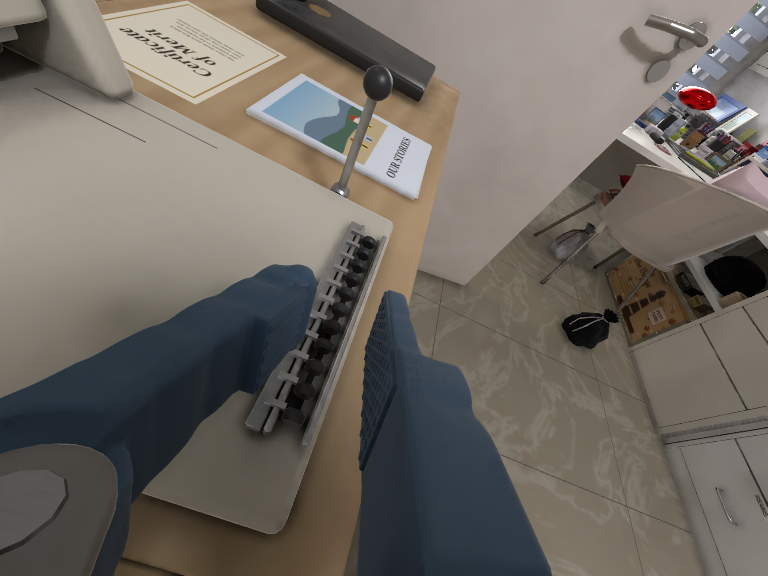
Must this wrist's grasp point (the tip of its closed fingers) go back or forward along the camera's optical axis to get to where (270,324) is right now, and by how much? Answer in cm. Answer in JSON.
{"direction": "back", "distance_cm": 5.4}

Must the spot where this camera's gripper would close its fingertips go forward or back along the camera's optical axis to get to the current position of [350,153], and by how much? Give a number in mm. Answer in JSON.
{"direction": "forward", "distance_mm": 116}

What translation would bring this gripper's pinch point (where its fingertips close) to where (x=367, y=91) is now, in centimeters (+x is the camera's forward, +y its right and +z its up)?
(7.4, -0.7, 15.4)

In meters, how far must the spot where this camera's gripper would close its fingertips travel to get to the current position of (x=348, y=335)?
0.06

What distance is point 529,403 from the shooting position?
1.30 m

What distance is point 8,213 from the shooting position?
0.541ft

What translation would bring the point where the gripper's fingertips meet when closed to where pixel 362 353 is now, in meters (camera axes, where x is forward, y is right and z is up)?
(0.085, -0.011, -0.034)

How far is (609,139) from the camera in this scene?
949 millimetres

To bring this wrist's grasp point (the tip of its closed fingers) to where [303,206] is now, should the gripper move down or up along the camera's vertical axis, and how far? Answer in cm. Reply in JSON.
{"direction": "up", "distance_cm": 8.2}

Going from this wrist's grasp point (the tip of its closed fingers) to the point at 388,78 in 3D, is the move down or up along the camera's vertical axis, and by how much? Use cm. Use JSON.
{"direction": "up", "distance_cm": 15.9}

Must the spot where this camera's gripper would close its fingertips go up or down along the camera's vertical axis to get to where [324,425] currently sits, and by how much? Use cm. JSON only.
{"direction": "down", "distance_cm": 7.1}

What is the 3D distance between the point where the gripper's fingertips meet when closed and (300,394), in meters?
0.06

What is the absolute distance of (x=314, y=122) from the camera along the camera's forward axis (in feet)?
1.23

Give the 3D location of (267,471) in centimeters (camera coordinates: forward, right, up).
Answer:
(14.6, -5.5, -8.7)

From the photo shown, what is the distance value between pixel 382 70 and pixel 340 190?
10.2cm

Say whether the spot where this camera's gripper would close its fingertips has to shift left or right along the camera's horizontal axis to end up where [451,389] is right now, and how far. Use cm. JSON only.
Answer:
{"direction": "right", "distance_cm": 2.2}

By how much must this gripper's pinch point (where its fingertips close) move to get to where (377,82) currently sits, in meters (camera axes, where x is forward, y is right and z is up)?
(0.067, 0.001, 0.156)

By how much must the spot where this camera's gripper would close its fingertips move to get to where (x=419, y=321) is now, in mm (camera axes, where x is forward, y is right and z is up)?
(1175, 157, -129)
